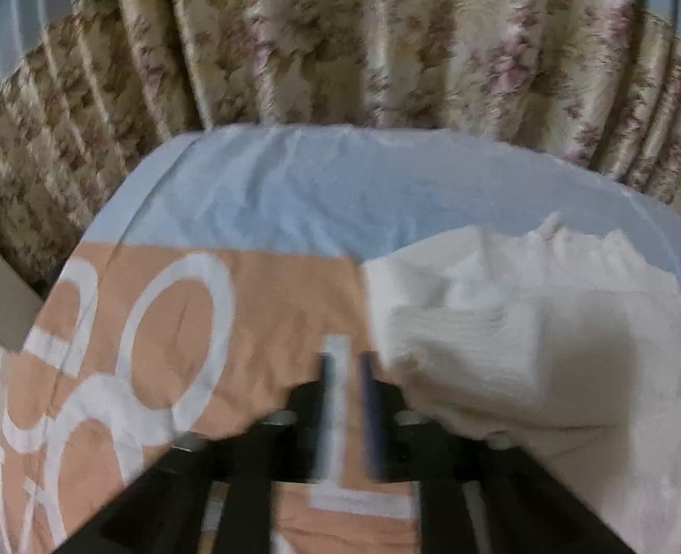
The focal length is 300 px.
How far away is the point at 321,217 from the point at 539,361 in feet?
0.68

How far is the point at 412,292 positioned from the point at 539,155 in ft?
1.17

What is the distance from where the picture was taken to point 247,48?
18.24 inches

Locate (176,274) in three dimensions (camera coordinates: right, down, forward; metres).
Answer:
(-0.137, -0.002, 0.223)

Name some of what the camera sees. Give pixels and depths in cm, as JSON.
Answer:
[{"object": "cover", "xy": [324, 197], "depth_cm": 27.5}, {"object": "sweater", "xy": [537, 332], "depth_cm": 17.1}]

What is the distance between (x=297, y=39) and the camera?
398 millimetres

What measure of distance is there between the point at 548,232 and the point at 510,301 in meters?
0.10

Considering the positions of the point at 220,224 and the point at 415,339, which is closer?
the point at 415,339

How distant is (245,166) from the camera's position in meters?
0.31

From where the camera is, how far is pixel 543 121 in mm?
481

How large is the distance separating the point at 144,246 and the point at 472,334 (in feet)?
0.94

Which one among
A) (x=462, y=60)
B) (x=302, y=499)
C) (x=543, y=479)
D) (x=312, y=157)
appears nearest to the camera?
(x=543, y=479)

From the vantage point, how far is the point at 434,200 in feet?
0.90

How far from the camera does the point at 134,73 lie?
0.46 metres

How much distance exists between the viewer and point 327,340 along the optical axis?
18.8 cm

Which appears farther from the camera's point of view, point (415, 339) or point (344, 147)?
point (344, 147)

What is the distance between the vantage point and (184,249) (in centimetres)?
23.9

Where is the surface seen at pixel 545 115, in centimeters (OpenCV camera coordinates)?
(45.1, -35.8, 46.9)
